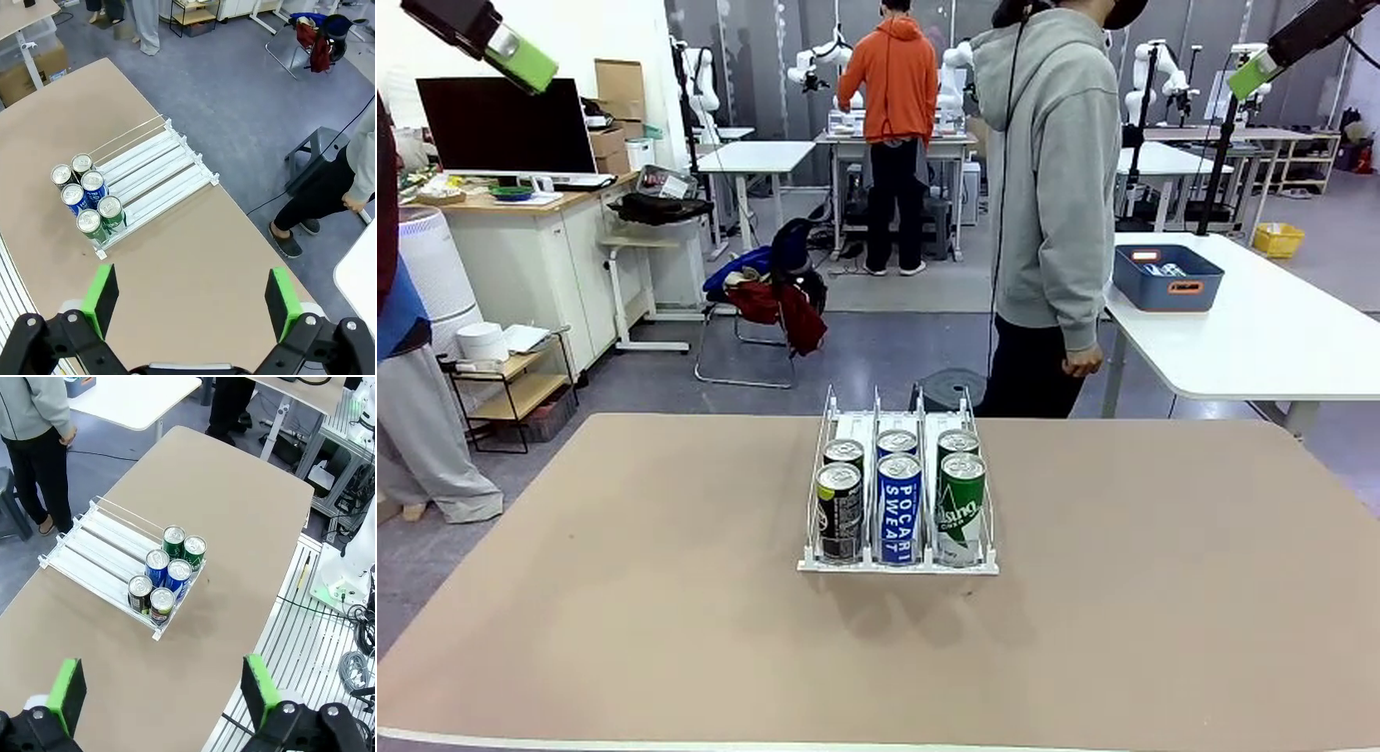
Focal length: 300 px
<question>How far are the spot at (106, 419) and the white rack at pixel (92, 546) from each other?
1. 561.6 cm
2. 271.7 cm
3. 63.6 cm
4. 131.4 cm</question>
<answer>3.</answer>
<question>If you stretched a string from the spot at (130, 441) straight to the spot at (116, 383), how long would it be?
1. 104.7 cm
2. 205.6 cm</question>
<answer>1.</answer>
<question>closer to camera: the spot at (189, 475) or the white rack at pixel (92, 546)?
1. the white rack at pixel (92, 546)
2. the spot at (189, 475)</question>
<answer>1.</answer>
